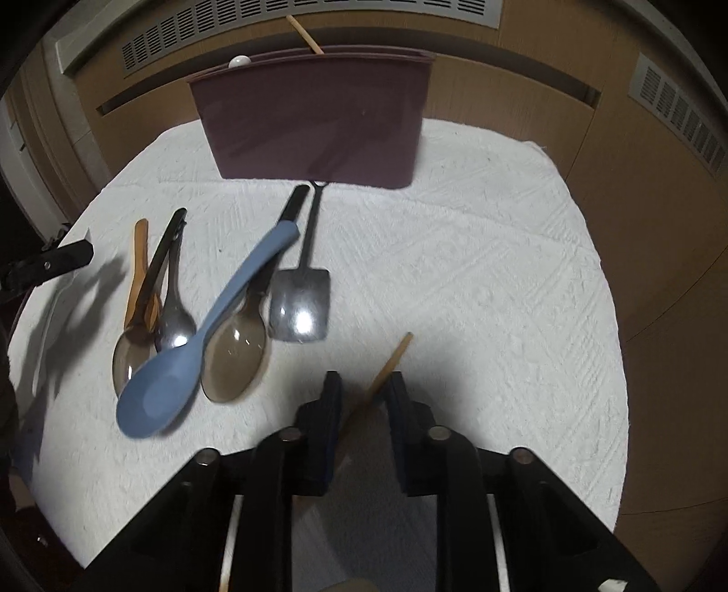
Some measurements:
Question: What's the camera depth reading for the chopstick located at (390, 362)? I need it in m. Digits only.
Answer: 0.134

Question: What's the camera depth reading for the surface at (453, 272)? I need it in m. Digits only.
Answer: 0.162

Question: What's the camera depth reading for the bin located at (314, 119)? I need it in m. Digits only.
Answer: 0.160

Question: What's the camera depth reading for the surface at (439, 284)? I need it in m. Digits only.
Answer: 0.158

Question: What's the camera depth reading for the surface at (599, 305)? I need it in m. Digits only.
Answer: 0.146

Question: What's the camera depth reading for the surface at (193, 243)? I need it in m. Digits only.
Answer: 0.177

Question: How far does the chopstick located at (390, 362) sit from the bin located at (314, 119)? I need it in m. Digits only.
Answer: 0.165

